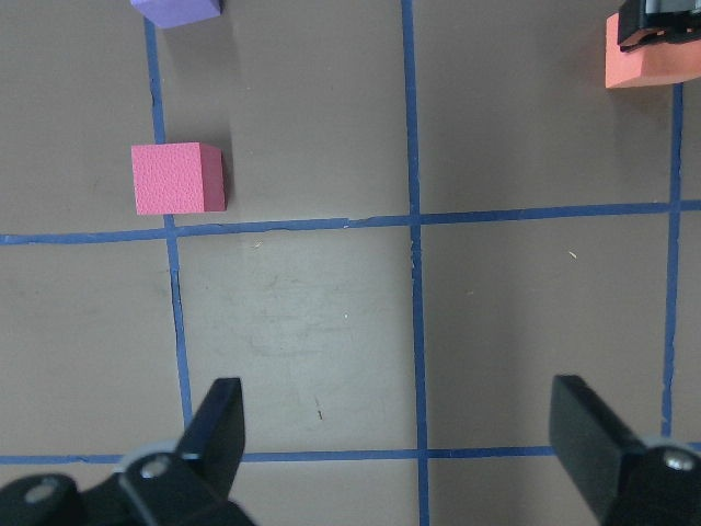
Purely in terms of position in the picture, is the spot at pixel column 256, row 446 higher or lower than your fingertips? lower
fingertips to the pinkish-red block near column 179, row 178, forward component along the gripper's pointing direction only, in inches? 11.6 inches
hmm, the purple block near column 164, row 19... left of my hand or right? left
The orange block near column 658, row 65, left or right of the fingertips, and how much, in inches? right 8.6 inches
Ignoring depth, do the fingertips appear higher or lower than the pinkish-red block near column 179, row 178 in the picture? lower
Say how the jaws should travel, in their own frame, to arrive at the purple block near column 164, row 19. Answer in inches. left 7.7 inches, up 7.5 inches, forward 13.5 inches
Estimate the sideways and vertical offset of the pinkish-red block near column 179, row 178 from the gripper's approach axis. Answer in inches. left 6.8 inches, up 2.0 inches
